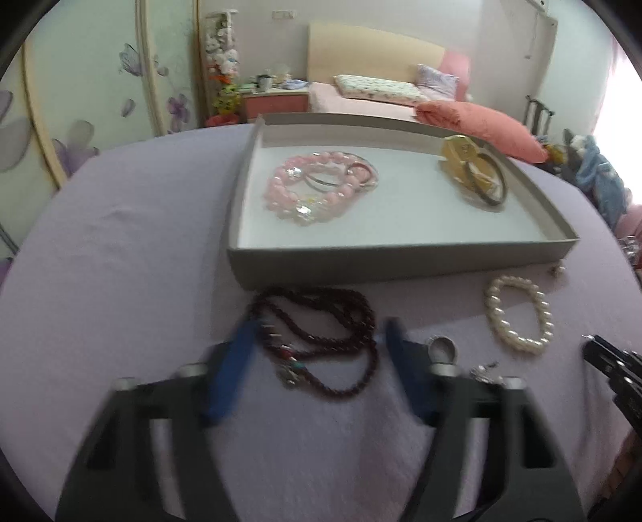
Checking: how far is the spot at <499, 178> from the spot at <213, 96>? Measure in m. Number only.
2.10
The spot at <347, 68> or the spot at <145, 143>: which one is nearer the camera?
spot at <145, 143>
distance from camera to the spot at <182, 111>? Measure in m. Number only.
1.26
From where this photo was taken, how far away is the spot at <499, 178>? Measure in m. Number only.
0.22
Does the spot at <399, 58> appear deeper in the image than the spot at <165, 100>? Answer yes or no.
yes
How far off is the spot at <213, 96> from whoever took this picture? Measure in m. Number only.
1.53
